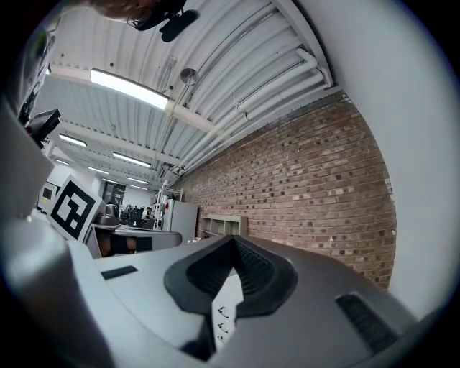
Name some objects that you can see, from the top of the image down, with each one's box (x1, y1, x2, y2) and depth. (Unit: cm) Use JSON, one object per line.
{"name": "white metal rack", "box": [153, 180, 183, 230], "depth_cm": 248.9}
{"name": "white cabinet", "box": [162, 199, 198, 244], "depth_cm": 179.2}
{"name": "grey cubby shelf", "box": [200, 214, 247, 236], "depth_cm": 147.1}

